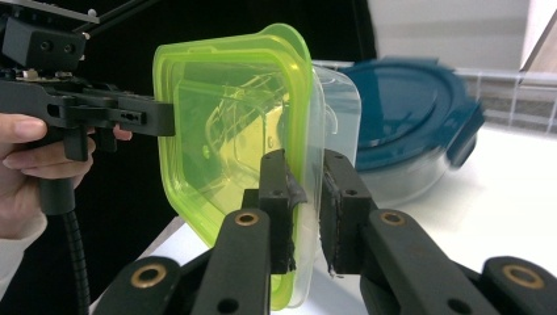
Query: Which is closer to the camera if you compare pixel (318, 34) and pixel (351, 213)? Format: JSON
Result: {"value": "pixel (351, 213)"}
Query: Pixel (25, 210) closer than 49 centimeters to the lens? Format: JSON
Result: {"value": true}
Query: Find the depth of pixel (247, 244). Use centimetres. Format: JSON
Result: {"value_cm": 6.0}
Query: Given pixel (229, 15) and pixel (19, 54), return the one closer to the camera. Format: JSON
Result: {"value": "pixel (19, 54)"}
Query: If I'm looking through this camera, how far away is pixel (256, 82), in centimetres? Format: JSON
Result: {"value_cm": 16.3}
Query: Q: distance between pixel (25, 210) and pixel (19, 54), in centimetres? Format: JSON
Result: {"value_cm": 12.6}
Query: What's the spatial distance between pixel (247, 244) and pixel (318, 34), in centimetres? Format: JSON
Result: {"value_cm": 149.0}
